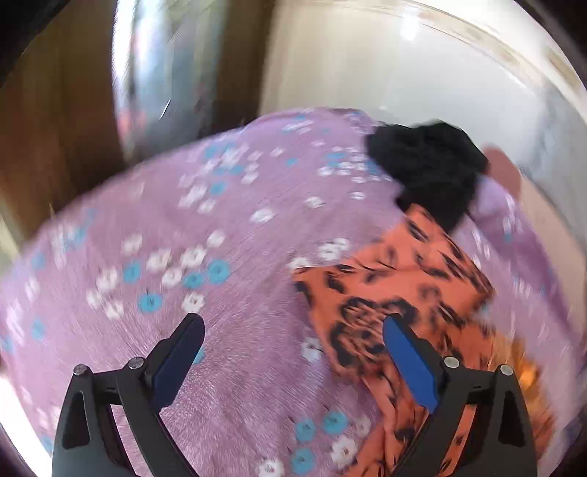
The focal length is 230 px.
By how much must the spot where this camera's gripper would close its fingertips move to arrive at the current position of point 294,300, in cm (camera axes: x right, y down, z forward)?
(0.1, 0.7, 6.2)

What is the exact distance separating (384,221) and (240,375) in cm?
26.5

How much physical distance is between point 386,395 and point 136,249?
0.828ft

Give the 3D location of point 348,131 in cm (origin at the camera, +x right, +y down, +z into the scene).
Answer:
(13.4, -29.1, 47.5)

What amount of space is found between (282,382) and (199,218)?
183 millimetres

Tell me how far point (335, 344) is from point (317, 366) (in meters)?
0.024

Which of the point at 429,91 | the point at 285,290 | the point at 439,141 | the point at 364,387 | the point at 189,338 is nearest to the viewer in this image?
the point at 189,338

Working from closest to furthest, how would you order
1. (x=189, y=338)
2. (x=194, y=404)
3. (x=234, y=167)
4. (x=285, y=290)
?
(x=189, y=338), (x=194, y=404), (x=285, y=290), (x=234, y=167)

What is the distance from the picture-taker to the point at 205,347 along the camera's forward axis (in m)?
0.147

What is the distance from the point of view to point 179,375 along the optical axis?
0.243 ft

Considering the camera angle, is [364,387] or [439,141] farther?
[439,141]

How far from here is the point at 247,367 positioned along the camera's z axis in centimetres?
14.6

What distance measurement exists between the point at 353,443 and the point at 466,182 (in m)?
0.512

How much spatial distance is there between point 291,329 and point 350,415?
86 millimetres

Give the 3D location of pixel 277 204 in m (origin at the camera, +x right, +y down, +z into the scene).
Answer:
(-0.019, -0.060, 0.274)

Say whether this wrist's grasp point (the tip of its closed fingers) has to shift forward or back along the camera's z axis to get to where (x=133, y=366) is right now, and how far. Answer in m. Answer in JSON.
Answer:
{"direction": "back", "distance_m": 0.071}

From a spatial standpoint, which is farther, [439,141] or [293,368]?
[439,141]

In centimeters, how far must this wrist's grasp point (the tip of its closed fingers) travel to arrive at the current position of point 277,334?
4.9

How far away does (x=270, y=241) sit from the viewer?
231 mm

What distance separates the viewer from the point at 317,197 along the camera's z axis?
302mm

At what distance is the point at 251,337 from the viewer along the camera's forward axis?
162 mm

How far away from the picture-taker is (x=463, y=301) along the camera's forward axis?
0.488 feet

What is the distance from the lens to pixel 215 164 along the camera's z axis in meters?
0.307

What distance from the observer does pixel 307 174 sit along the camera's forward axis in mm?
334

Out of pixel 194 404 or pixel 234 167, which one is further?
pixel 234 167

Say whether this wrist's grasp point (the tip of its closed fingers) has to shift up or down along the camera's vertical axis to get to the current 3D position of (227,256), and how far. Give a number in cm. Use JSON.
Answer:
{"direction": "up", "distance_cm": 3.1}

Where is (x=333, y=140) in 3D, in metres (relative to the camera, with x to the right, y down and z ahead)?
(0.087, -0.240, 0.433)
